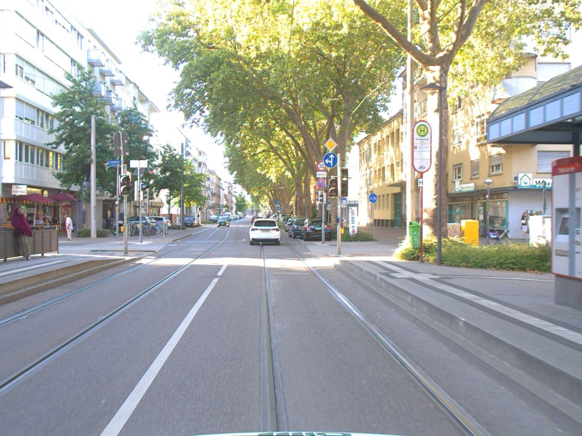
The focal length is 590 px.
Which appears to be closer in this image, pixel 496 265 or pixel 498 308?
pixel 498 308

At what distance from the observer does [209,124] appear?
141ft

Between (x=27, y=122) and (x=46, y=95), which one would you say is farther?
(x=46, y=95)

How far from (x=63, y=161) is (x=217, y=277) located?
3664 cm

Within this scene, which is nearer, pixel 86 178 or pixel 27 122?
pixel 27 122

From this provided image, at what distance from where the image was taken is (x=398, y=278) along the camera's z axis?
1162 cm

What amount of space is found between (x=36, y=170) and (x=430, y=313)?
3892 cm

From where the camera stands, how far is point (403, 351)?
22.8 ft

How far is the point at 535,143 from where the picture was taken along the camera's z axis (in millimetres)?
8806

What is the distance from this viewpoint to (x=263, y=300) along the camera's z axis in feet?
36.0

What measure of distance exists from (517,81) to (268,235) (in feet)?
60.9

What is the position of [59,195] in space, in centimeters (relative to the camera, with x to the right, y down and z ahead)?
(-1778, -163, 4450)

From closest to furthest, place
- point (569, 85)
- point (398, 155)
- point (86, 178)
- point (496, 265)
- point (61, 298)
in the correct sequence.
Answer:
1. point (569, 85)
2. point (61, 298)
3. point (496, 265)
4. point (86, 178)
5. point (398, 155)

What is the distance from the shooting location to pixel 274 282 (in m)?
14.0

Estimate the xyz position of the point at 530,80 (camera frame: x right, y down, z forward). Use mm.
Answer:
(14973, -8198, 37166)

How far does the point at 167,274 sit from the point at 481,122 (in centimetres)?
3303

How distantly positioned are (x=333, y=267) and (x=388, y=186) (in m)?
56.3

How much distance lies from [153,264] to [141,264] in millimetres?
411

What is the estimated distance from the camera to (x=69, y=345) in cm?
710

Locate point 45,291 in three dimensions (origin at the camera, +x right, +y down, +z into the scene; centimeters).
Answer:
(-506, 145, 1196)

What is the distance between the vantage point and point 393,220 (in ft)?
236

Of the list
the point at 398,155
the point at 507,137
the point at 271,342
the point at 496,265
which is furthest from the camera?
the point at 398,155

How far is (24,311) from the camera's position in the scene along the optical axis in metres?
9.60
